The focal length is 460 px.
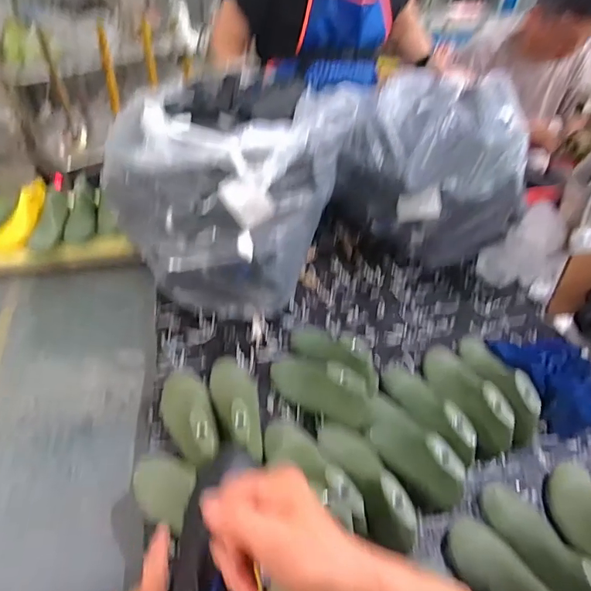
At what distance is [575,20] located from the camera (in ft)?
3.96

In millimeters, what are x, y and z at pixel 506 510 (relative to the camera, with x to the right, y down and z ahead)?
(280, 286, 616)

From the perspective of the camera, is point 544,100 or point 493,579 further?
point 544,100

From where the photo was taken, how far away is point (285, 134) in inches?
28.17

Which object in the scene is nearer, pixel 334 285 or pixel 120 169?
pixel 120 169

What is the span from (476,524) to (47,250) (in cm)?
101.1

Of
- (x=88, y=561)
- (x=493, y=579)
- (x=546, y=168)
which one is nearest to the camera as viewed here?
(x=493, y=579)

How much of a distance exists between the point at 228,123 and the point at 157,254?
26.9 centimetres

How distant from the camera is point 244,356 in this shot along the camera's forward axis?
84.4cm

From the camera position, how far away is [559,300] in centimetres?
95.1

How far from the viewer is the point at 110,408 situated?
0.81m

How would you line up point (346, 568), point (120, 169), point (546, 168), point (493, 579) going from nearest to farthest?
1. point (346, 568)
2. point (493, 579)
3. point (120, 169)
4. point (546, 168)

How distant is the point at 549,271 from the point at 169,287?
2.516 feet

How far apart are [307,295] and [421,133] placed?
395mm

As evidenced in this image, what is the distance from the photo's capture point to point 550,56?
4.251 feet

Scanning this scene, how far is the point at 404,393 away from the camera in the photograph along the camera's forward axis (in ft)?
2.47

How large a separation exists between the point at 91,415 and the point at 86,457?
0.249 feet

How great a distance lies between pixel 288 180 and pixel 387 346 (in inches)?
14.19

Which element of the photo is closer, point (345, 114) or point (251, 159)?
point (251, 159)

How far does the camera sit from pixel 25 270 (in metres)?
1.05

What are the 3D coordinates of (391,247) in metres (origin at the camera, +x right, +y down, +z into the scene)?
(0.215, -0.107, 1.045)

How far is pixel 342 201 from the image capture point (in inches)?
44.38

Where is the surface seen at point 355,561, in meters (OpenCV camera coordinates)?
(0.038, 0.168, 0.293)
